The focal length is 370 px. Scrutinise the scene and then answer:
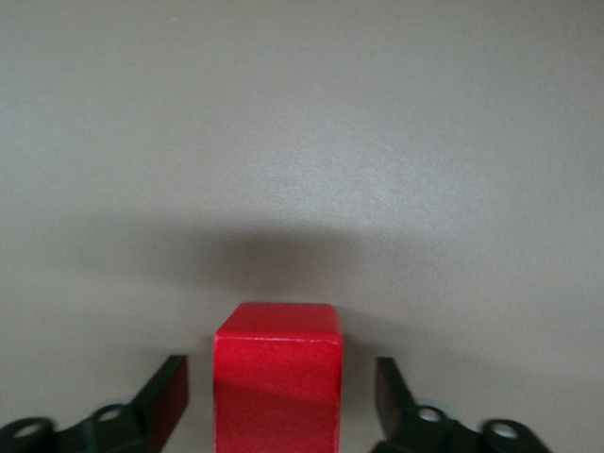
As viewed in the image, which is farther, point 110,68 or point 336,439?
point 110,68

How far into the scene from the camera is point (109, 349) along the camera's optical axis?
7.32 inches

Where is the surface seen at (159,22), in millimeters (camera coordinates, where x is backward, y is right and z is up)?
(-179, -72, 103)

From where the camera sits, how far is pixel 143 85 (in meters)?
0.18

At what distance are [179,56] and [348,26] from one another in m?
0.08

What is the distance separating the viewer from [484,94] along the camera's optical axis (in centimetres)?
17.8

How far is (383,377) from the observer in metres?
0.14

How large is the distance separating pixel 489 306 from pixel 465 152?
77mm

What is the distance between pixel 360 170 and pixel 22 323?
0.19m

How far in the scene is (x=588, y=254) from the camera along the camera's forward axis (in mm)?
180

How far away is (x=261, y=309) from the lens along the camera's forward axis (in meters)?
0.17

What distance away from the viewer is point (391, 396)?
12.3 centimetres

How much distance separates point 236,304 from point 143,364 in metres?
0.06

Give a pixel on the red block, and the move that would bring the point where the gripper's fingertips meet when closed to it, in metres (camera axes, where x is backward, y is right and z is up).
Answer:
(277, 373), offset (0.026, 0.000, 0.008)

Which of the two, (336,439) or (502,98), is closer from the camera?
(336,439)

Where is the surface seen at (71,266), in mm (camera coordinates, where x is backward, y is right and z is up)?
(-184, -119, -18)

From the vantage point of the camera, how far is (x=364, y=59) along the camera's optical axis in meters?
0.18

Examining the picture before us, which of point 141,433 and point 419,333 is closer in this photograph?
point 141,433
